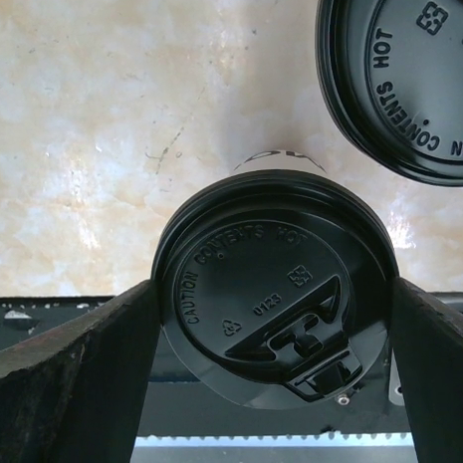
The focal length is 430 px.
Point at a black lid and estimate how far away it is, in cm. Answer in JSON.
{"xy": [271, 284], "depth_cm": 13.6}
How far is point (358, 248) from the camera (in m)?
0.132
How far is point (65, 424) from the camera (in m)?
0.081
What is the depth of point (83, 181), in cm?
25.3
